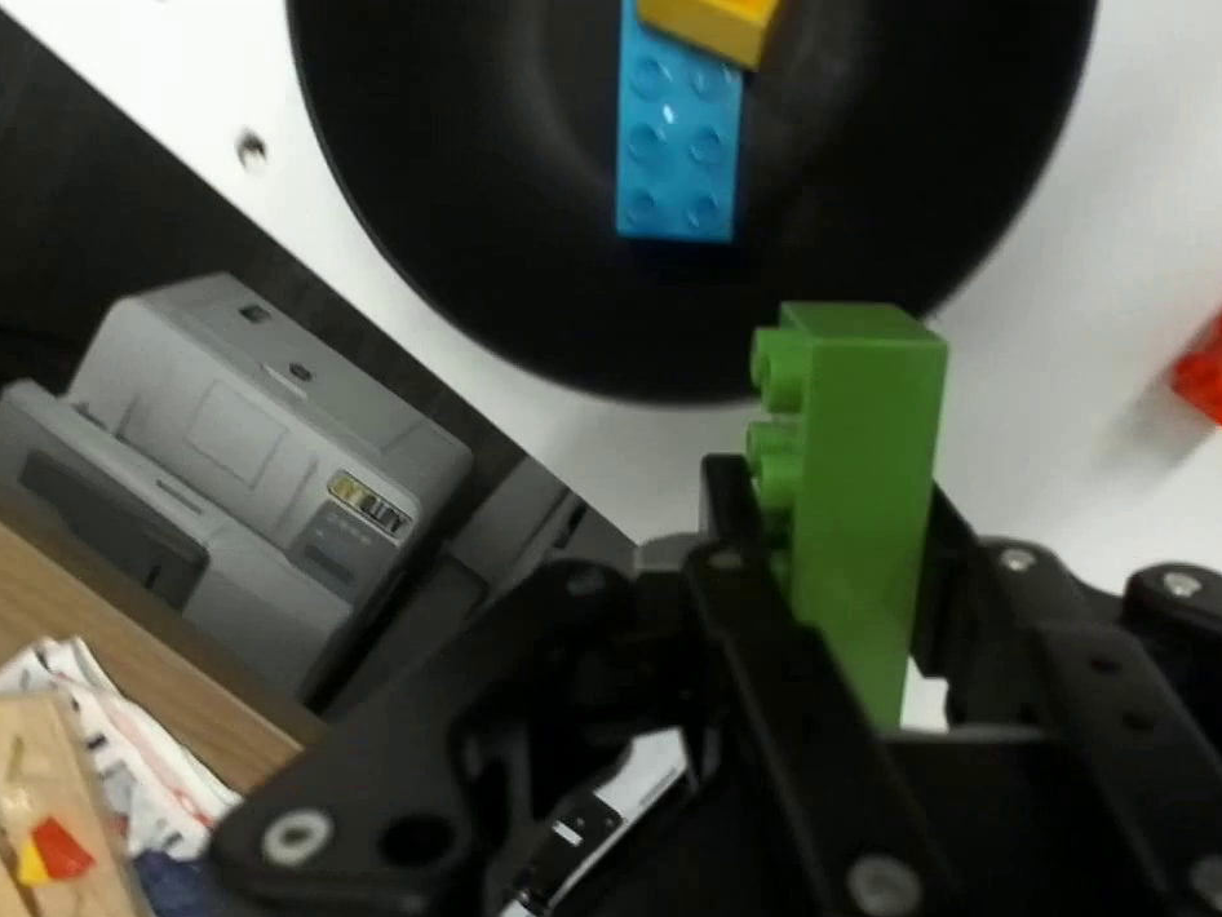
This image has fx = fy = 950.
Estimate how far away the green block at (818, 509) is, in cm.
14.6
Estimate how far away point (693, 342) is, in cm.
24.9
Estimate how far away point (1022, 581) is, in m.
0.12
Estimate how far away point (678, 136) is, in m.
0.25
